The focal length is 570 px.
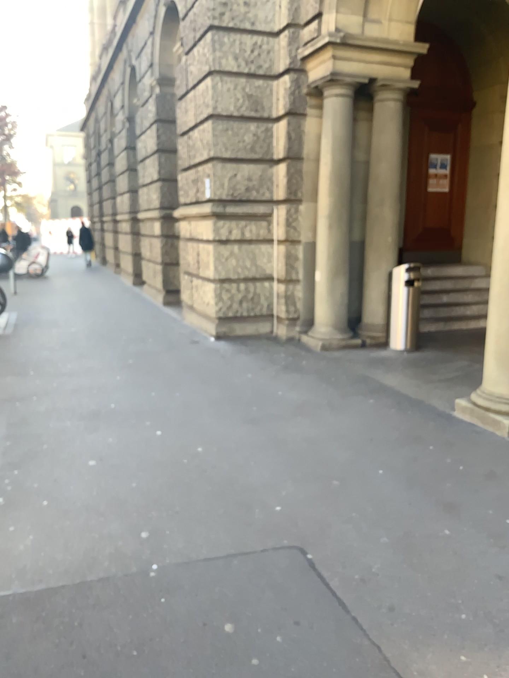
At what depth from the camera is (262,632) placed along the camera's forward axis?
2.17 meters

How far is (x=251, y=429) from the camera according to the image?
4254 millimetres

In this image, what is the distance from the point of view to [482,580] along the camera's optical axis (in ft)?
8.22

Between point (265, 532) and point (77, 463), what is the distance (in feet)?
4.60

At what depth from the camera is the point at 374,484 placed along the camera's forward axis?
338cm

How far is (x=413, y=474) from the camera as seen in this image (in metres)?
3.51

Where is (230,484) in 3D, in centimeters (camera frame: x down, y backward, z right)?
(91, -337, -13)

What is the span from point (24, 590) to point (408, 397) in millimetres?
3452

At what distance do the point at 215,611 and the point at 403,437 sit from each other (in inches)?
87.2

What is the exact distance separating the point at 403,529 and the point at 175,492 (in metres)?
1.26

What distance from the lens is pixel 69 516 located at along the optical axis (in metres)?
2.97

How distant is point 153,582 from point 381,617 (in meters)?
0.96

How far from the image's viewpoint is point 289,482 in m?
3.41

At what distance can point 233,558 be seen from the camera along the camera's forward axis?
2641 mm

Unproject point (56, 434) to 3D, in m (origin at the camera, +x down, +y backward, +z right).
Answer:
(0.74, -4.08, -1.41)

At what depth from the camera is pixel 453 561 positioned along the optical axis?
2637 mm

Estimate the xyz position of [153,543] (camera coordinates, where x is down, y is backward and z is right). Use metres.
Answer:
(1.02, -2.76, -0.48)
